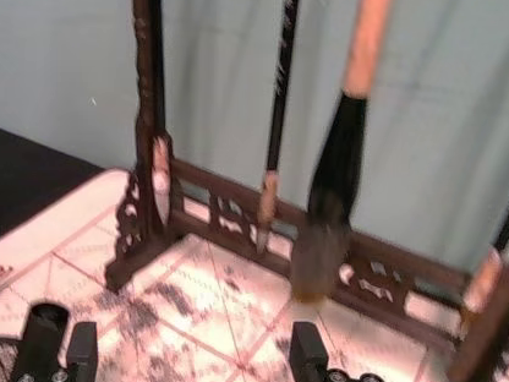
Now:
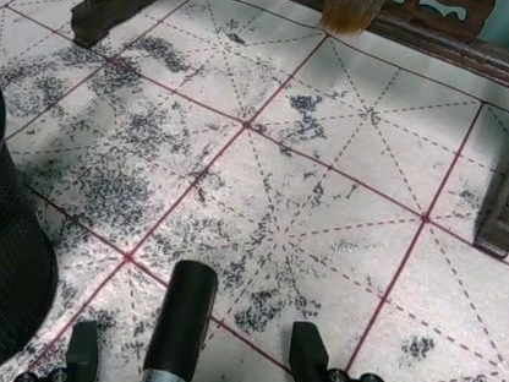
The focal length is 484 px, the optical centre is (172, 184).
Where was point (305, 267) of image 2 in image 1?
out of view
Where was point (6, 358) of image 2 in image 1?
out of view
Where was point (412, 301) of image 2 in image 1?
out of view
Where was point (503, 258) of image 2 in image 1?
out of view
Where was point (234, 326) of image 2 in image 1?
out of view
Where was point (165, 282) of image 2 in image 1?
out of view
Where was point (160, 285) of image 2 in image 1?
out of view
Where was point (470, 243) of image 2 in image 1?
out of view
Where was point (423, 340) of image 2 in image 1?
out of view
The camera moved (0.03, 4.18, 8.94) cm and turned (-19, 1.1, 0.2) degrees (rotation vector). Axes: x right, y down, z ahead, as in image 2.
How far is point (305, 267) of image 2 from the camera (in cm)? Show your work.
Match in image 1: out of view, so can't triangulate
Estimated depth ≈ 20.8 cm
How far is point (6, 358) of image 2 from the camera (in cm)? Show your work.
Match in image 1: out of view, so can't triangulate
Estimated depth ≈ 18.4 cm
